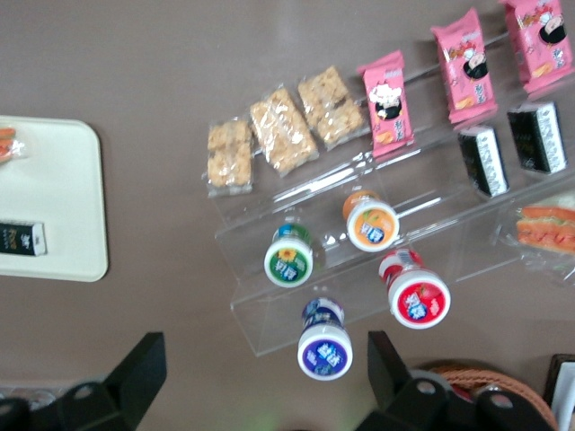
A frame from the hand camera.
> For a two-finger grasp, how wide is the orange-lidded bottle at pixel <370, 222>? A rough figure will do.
5 cm
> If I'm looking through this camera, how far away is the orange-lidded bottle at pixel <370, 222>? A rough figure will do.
37 cm
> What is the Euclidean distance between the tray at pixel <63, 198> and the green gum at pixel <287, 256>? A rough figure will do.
42 cm
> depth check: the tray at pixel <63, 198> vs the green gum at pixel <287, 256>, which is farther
The tray
